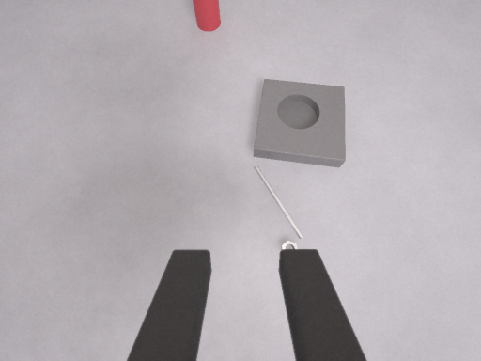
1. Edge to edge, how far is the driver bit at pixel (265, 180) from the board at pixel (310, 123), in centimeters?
0.8 cm
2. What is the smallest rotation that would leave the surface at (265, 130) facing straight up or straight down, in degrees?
0°
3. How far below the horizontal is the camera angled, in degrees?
68°
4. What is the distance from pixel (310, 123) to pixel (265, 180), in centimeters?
6.2 cm
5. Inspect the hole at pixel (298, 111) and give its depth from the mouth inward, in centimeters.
0.8 cm
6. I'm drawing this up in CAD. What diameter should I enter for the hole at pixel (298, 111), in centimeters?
3.3 cm
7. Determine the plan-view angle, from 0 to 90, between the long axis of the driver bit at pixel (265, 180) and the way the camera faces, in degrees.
26°
